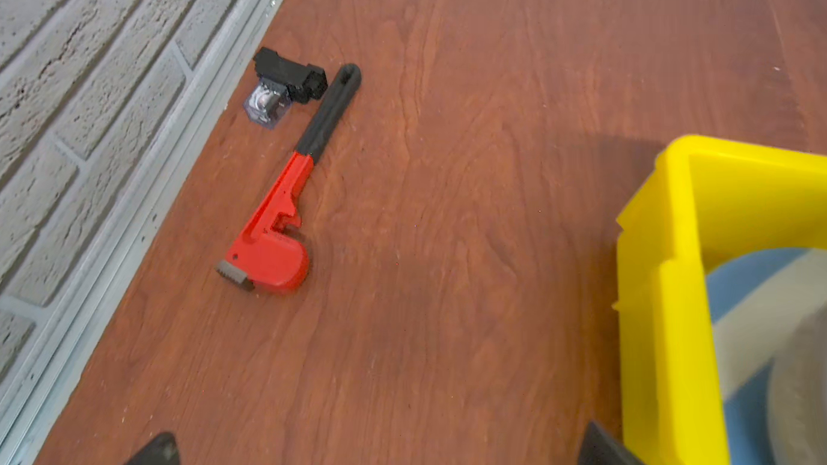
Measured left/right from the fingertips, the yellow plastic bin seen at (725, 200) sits 21 centimetres to the right.
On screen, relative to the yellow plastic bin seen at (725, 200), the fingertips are lower.
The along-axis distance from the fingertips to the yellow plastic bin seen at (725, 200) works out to 15 centimetres.
